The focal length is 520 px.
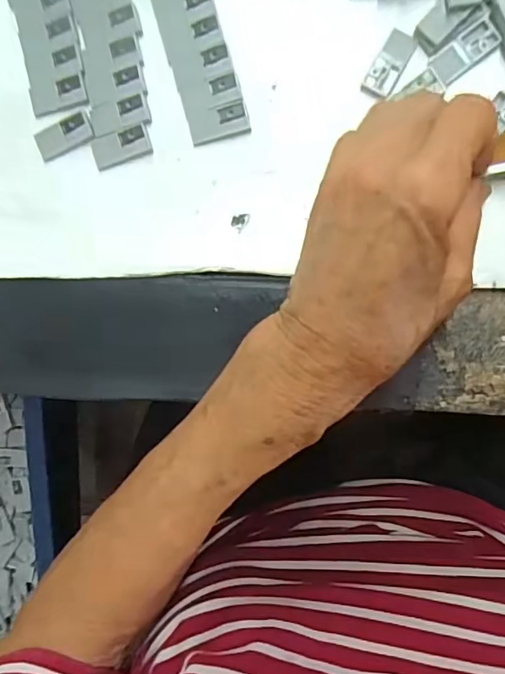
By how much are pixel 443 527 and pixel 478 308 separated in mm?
124

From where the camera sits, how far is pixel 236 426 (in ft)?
0.66

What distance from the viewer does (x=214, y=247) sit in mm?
236

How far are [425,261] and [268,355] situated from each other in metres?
0.07

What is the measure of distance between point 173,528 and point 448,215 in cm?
15.4

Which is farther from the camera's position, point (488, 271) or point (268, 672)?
point (488, 271)

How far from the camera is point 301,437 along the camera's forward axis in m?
0.20

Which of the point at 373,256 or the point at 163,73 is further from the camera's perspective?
the point at 163,73

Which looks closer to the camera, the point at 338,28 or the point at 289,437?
the point at 289,437

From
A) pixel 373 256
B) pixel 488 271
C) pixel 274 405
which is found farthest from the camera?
pixel 488 271

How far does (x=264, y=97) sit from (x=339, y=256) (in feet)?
0.34

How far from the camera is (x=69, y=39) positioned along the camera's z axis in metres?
0.24

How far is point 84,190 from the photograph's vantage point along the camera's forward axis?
0.25 m

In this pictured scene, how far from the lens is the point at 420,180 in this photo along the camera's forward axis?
158mm

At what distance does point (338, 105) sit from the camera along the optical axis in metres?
0.23

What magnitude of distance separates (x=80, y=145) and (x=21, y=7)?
7.1 centimetres

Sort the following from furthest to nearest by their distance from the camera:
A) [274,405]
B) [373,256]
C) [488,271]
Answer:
[488,271], [274,405], [373,256]

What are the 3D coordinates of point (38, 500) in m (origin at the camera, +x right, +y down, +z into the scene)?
(-0.154, 0.118, 0.374)

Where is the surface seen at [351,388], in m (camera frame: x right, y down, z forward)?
(0.035, 0.019, 0.185)

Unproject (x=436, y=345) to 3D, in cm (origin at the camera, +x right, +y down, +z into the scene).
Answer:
(8.4, 0.4, 23.7)

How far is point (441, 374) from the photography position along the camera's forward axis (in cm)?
23.7

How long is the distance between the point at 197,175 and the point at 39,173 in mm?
77

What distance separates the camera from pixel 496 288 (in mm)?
229
